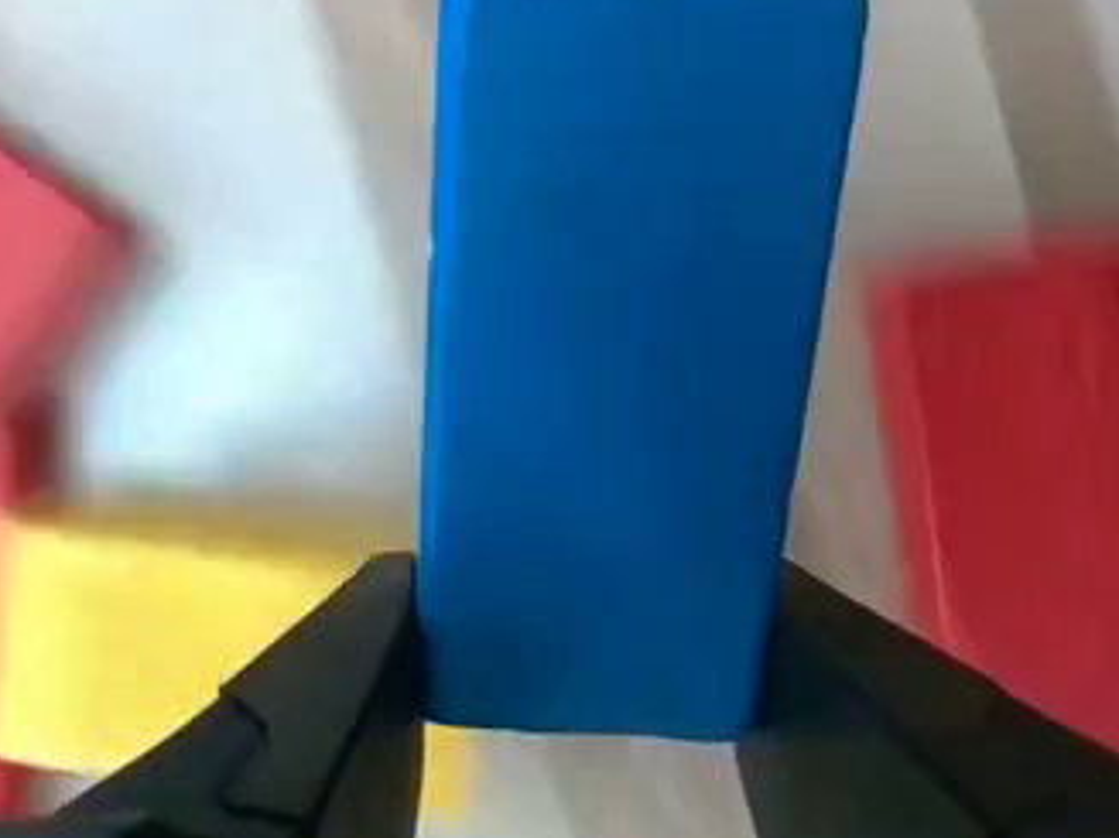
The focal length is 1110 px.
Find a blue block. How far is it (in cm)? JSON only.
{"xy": [645, 87], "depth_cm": 7.3}
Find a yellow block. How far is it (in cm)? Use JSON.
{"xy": [135, 610], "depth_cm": 13.3}
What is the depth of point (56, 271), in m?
0.147
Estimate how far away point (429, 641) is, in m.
0.087
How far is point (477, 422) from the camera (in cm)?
8.2
